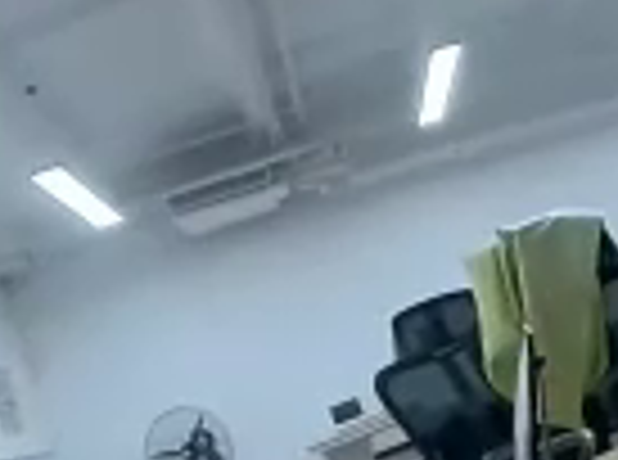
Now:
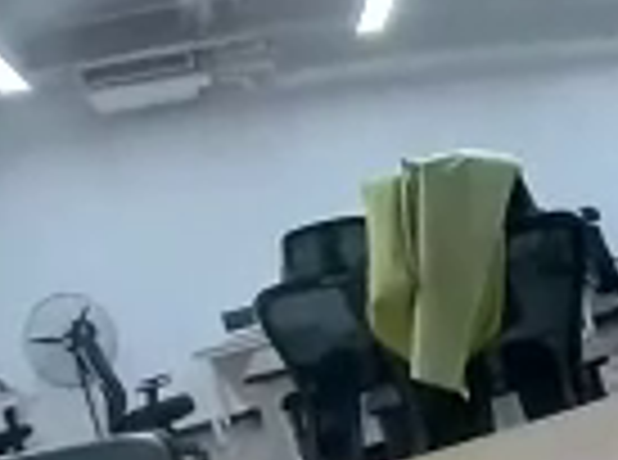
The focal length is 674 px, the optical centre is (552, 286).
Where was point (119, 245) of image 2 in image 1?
[222, 356]
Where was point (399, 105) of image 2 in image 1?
[471, 185]
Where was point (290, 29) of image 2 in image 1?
[357, 131]
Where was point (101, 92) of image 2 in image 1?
[189, 216]
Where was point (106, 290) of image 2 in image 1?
[216, 400]
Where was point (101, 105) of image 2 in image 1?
[190, 228]
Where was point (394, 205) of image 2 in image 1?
[496, 272]
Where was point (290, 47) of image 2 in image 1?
[359, 148]
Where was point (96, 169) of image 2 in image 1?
[194, 287]
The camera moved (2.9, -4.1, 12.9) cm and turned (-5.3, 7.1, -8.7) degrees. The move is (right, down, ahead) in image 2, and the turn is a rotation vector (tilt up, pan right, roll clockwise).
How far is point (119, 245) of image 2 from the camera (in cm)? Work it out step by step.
Match in image 1: (222, 356)
Lens distortion: too large to triangulate
Depth ≈ 479.7 cm
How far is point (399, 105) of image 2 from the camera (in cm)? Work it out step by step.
Match in image 1: (471, 185)
Lens distortion: small
Corrected for the turn = (471, 185) rotated by (5.3, -7.1, 8.7) degrees = (404, 99)
Shift in y = 99 − 105 = -6 px, too small to triangulate
Depth ≈ 546.1 cm
